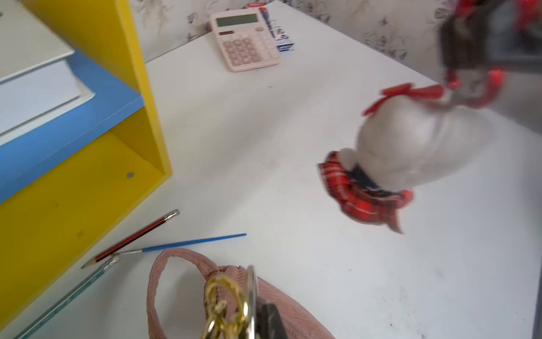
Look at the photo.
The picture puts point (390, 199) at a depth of fourteen centimetres.
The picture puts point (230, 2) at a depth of sixty-five centimetres.
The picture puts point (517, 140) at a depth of fifty-three centimetres.
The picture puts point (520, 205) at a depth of forty-four centimetres.
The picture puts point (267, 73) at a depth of fifty-four centimetres.
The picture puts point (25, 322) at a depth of twenty-five centimetres.
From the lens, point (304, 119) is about forty-eight centimetres away.
